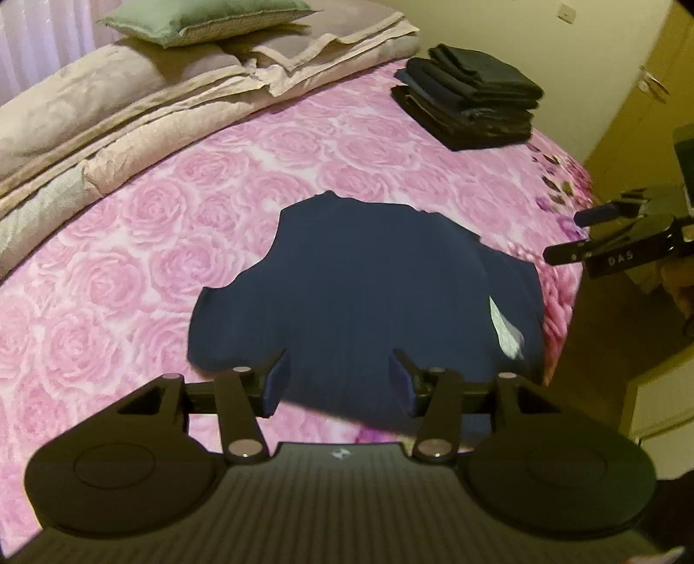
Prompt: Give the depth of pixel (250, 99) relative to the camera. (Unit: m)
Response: 0.554 m

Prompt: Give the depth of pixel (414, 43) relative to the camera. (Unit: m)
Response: 0.888 m

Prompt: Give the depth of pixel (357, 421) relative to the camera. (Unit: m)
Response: 0.322 m

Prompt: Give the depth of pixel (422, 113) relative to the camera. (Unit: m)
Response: 0.661 m

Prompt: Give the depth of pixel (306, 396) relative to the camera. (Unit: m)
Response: 0.328 m

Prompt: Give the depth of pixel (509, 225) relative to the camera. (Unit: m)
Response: 0.542 m

